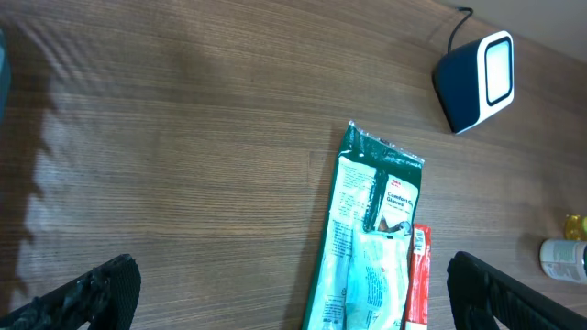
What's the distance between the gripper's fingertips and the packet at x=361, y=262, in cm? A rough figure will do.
25

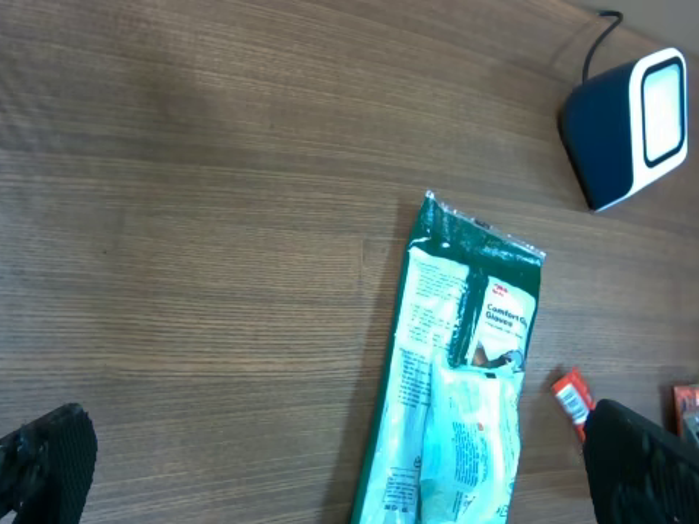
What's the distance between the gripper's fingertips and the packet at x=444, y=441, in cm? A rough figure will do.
25

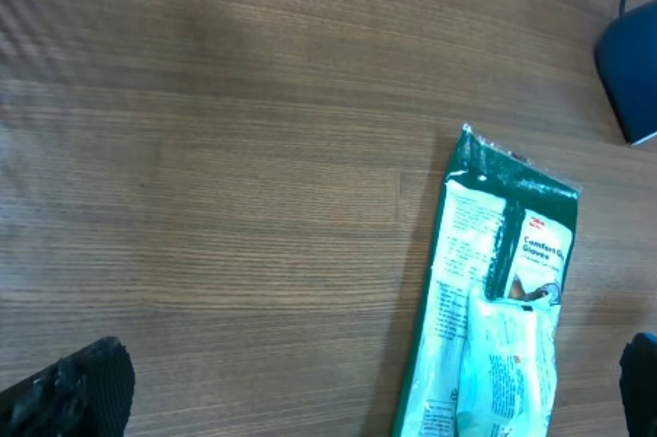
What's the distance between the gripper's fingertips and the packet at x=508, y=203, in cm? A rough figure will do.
30

